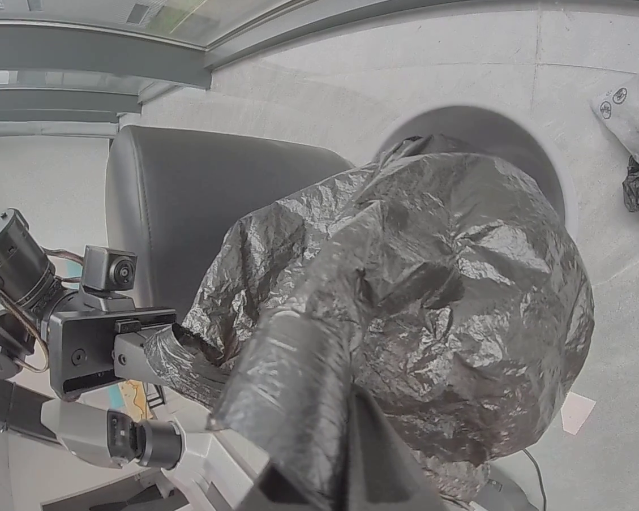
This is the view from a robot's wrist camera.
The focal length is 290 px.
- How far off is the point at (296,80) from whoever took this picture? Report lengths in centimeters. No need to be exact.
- roughly 71 centimeters
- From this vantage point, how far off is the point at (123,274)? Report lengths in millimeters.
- roughly 193 millimeters
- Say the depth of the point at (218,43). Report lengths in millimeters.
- roughly 910 millimeters
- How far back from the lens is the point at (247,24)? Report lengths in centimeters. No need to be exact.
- roughly 76 centimeters
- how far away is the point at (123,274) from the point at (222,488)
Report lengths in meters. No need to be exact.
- roughly 0.41 meters
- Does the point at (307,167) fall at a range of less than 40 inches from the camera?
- yes
